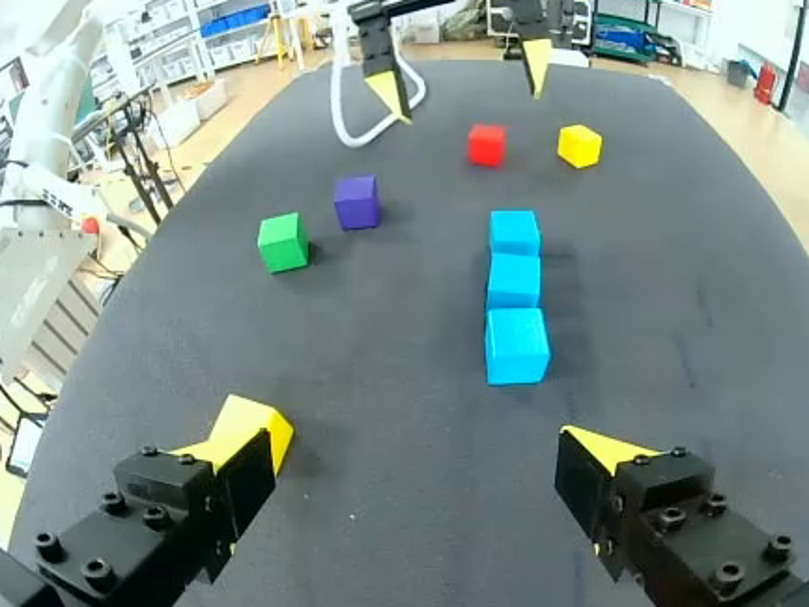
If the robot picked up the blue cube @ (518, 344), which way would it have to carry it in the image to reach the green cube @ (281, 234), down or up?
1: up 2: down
1
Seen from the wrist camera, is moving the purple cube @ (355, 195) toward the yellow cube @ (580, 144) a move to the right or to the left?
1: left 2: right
2
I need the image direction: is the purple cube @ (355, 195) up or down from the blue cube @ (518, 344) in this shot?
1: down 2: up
2
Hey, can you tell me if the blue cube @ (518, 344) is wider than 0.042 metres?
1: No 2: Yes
1
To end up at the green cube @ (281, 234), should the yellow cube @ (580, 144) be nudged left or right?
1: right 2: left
2
